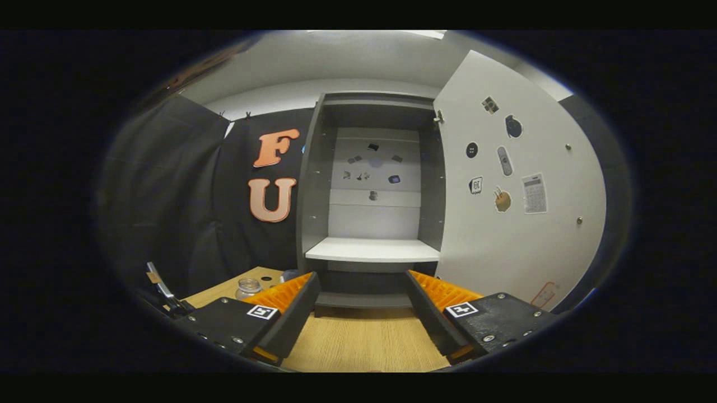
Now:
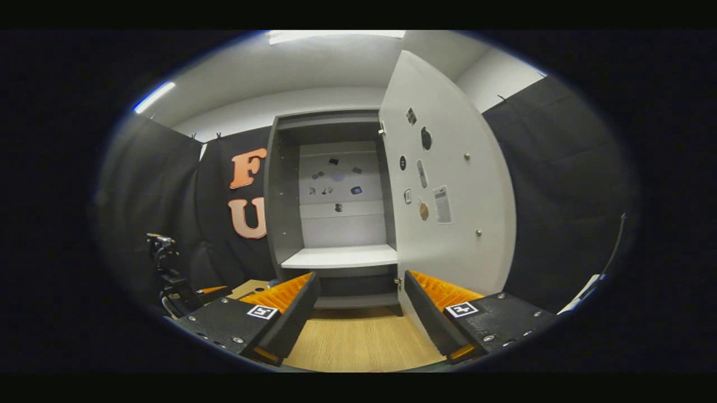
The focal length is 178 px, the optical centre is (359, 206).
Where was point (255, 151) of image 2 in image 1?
[286, 131]
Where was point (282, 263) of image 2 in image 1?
[307, 252]
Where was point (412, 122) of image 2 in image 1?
[491, 110]
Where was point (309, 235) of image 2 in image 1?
[336, 223]
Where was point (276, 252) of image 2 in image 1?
[303, 237]
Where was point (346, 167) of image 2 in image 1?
[386, 154]
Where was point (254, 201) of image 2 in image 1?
[278, 182]
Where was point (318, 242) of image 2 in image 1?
[345, 232]
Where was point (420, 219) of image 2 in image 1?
[495, 209]
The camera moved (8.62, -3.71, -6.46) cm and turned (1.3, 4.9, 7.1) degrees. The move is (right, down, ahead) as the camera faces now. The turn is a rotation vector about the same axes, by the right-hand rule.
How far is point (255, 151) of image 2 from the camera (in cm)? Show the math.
In image 1: (286, 131)
Lens distortion: too large to triangulate
Depth by eye ≈ 93.1 cm
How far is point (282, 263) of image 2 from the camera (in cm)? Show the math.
In image 1: (307, 252)
Lens distortion: too large to triangulate
Depth by eye ≈ 51.5 cm
